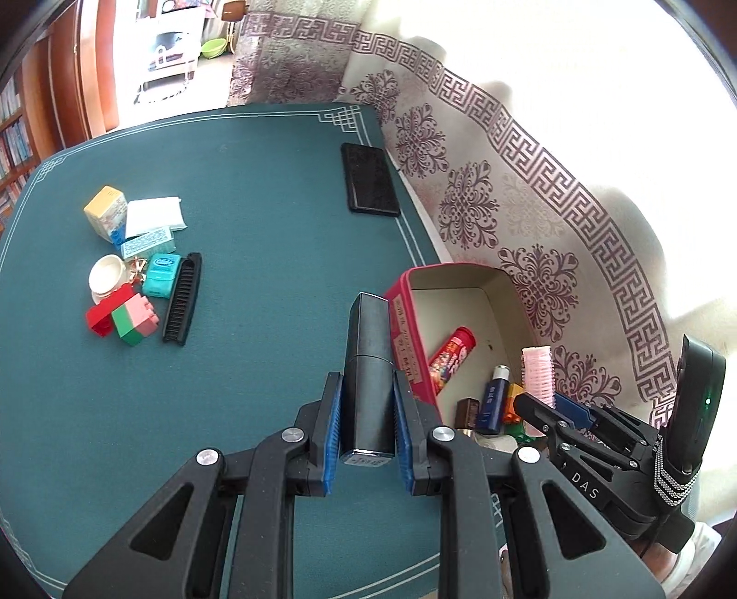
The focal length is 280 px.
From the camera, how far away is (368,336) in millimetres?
126

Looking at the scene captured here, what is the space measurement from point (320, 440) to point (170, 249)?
300mm

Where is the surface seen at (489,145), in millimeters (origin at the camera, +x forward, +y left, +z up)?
(278, -152, 197)

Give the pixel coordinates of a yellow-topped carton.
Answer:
(105, 214)

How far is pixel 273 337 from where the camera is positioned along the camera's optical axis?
272mm

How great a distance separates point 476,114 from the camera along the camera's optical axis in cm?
29.5

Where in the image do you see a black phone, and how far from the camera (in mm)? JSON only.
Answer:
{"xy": [371, 184], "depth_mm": 400}

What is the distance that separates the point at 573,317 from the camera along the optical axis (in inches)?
10.74

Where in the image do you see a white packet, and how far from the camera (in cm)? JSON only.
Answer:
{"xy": [154, 214], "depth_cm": 25.3}

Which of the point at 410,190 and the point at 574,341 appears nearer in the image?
the point at 574,341

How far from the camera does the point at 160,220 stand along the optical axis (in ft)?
0.840

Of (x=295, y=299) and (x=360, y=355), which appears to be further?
(x=295, y=299)

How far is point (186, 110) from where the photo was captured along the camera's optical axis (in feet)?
1.200

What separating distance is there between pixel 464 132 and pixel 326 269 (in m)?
0.274

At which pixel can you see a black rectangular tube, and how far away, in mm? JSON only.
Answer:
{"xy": [368, 340], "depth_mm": 124}

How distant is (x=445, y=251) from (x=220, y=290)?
31.1cm

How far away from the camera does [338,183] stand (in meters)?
0.391

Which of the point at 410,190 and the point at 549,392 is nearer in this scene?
the point at 549,392

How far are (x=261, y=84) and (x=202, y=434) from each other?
540 mm

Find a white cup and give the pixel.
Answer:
(108, 273)

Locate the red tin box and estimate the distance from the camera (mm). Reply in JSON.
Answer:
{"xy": [401, 318], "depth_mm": 281}

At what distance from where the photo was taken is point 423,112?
0.347 metres

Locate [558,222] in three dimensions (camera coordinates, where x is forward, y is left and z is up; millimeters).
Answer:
(253, -218, 96)
